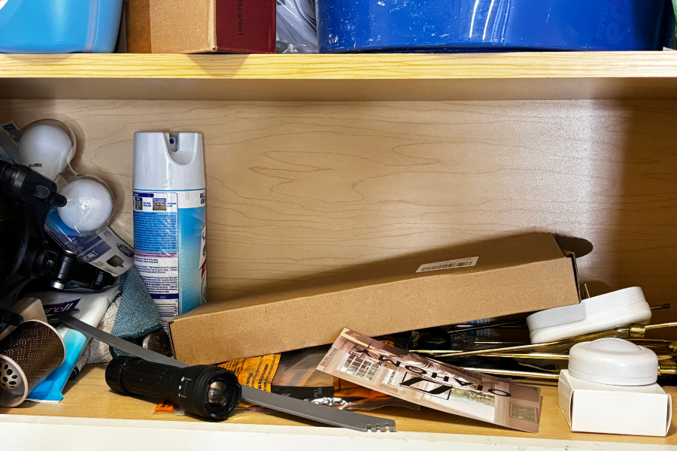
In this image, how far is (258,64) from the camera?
568 mm

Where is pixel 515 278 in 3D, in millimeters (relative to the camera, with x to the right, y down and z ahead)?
(193, 58, 623)

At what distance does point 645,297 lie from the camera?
848 mm

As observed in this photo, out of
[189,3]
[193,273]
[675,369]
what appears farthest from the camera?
[193,273]

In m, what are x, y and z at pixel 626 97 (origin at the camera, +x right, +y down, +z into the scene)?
(0.40, -0.18, 0.79)

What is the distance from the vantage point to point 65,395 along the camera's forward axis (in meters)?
0.64

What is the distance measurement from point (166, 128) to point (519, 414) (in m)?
0.64

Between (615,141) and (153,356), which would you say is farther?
(615,141)

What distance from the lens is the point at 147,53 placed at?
0.59m

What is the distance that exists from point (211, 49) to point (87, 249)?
1.35 feet

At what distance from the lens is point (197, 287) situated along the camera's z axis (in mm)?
810

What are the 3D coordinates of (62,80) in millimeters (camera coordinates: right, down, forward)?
(-336, -178, 696)

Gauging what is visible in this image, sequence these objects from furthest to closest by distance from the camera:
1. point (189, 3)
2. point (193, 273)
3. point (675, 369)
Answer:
point (193, 273)
point (675, 369)
point (189, 3)

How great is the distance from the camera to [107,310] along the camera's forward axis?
0.75 meters

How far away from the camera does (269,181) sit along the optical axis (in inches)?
34.8

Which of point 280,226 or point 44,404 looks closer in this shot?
point 44,404

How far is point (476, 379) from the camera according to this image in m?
0.62

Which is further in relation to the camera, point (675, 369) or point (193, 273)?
point (193, 273)

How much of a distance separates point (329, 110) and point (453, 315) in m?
0.38

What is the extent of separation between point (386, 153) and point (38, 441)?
57 cm

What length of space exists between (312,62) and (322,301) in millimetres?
270

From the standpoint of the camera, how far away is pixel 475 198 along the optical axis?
2.81ft

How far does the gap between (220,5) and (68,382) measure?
18.6 inches
